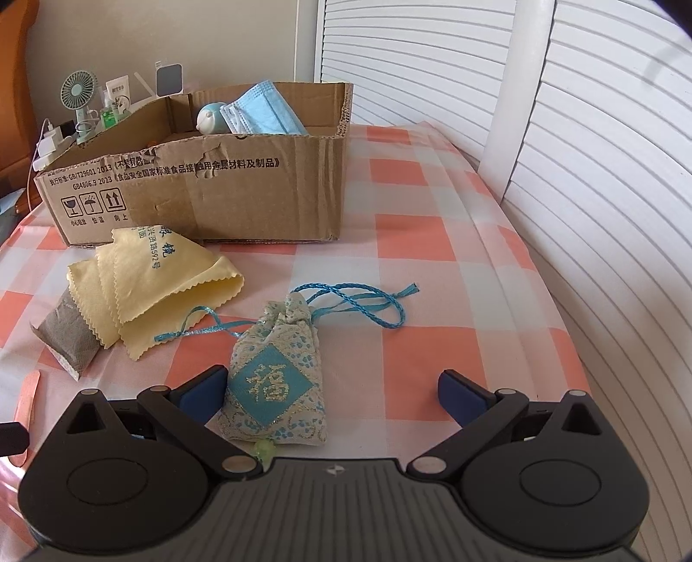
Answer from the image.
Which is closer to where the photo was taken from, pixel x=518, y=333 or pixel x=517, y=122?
pixel x=518, y=333
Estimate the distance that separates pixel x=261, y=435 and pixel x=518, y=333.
approx. 6.0 inches
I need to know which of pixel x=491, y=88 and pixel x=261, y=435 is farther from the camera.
pixel x=491, y=88
